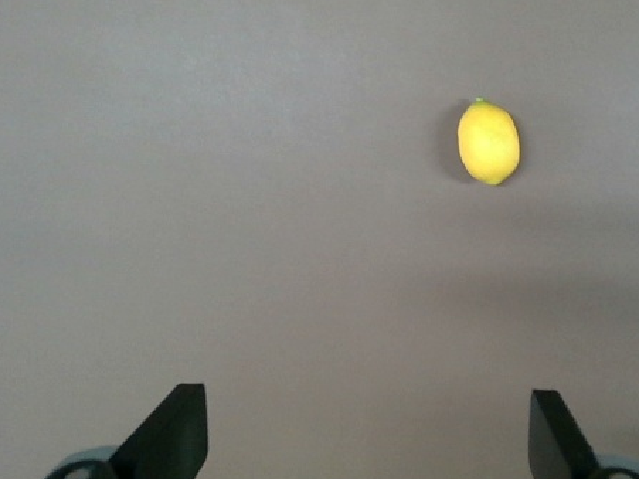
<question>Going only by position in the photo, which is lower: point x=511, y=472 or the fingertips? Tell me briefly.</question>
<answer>Point x=511, y=472 is lower in the photo.</answer>
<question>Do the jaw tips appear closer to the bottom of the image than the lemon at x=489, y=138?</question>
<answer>Yes.</answer>
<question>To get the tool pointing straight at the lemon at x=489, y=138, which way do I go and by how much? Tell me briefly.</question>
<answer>9.8 cm to the right and 9.9 cm up.</answer>
